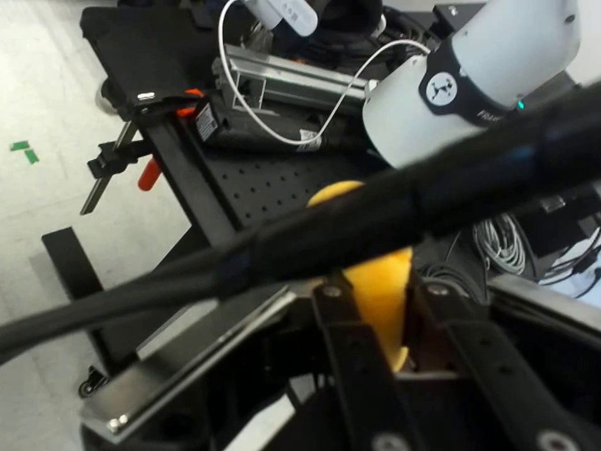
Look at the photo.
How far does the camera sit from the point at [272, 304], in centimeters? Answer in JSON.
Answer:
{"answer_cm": 12.1}
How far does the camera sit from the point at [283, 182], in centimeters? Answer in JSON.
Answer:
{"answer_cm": 54.9}
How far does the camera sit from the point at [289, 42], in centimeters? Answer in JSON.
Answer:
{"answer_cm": 51.8}
